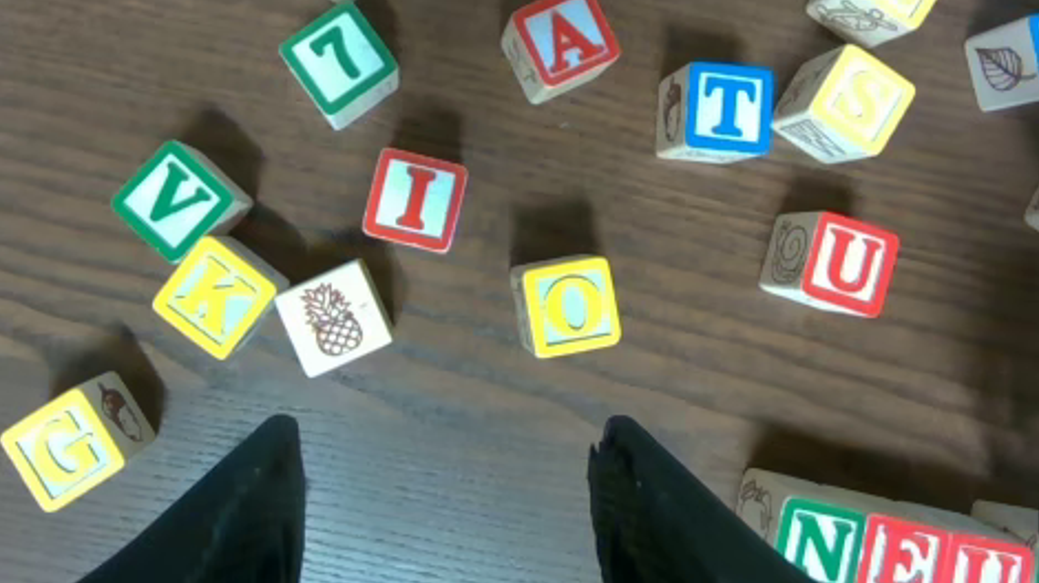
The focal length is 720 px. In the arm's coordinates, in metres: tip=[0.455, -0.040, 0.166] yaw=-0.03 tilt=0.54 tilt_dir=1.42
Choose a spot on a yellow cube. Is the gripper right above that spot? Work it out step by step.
Yellow cube: pixel (219, 292)
Going straight down, the gripper lands at: (404, 333)
Gap right in the image ≈ -0.060 m
Gap up in the image ≈ 0.015 m
Image right, in the arm's axes = (cos(yaw), sin(yaw)) = (cos(-0.03), sin(-0.03)) = (1.000, -0.030)
Image up, in the arm's axes = (-sin(yaw), cos(yaw)) = (0.030, 1.000)
Move = gap right × image right + gap up × image up = -0.060 × (1.000, -0.030) + 0.015 × (0.030, 1.000) = (-0.060, 0.017) m
Target = tip + move = (0.455, -0.040) + (-0.060, 0.017) = (0.395, -0.023) m
Distance to move = √((-0.060)² + 0.017²) = 0.062 m
Lined up (within 0.02 m)? 0.062 ≥ 0.02, so no
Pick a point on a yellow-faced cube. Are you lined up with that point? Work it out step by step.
Yellow-faced cube: pixel (567, 310)
Going straight down, the gripper lands at: (404, 333)
Gap right in the image ≈ 0.054 m
Gap up in the image ≈ 0.011 m
Image right, in the arm's axes = (cos(yaw), sin(yaw)) = (cos(-0.03), sin(-0.03)) = (1.000, -0.030)
Image up, in the arm's axes = (-sin(yaw), cos(yaw)) = (0.030, 1.000)
Move = gap right × image right + gap up × image up = 0.054 × (1.000, -0.030) + 0.011 × (0.030, 1.000) = (0.054, 0.009) m
Target = tip + move = (0.455, -0.040) + (0.054, 0.009) = (0.509, -0.031) m
Distance to move = √(0.054² + 0.009²) = 0.055 m
Lined up (within 0.02 m)? 0.055 ≥ 0.02, so no
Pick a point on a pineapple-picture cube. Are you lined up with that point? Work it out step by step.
Pineapple-picture cube: pixel (332, 310)
Going straight down, the gripper lands at: (404, 333)
Gap right in the image ≈ -0.024 m
Gap up in the image ≈ 0.010 m
Image right, in the arm's axes = (cos(yaw), sin(yaw)) = (cos(-0.03), sin(-0.03)) = (1.000, -0.030)
Image up, in the arm's axes = (-sin(yaw), cos(yaw)) = (0.030, 1.000)
Move = gap right × image right + gap up × image up = -0.024 × (1.000, -0.030) + 0.010 × (0.030, 1.000) = (-0.024, 0.011) m
Target = tip + move = (0.455, -0.040) + (-0.024, 0.011) = (0.431, -0.029) m
Distance to move = √((-0.024)² + 0.011²) = 0.026 m
Lined up (within 0.02 m)? 0.026 ≥ 0.02, so no
